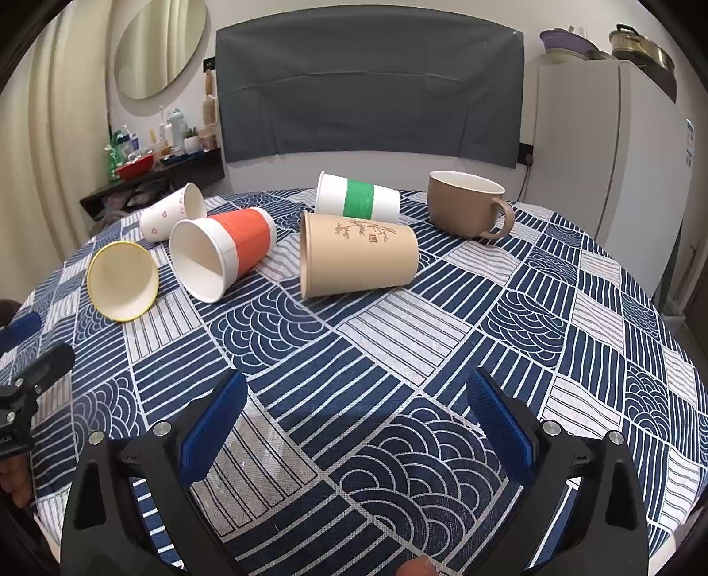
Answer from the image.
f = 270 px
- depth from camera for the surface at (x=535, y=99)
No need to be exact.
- 67 cm.
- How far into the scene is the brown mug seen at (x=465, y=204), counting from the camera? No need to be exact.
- 28 cm.
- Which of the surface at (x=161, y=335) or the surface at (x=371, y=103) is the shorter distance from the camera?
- The surface at (x=161, y=335).
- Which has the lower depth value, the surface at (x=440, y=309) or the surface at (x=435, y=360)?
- The surface at (x=435, y=360).
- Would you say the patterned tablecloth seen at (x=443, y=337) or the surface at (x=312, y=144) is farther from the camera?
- The surface at (x=312, y=144).
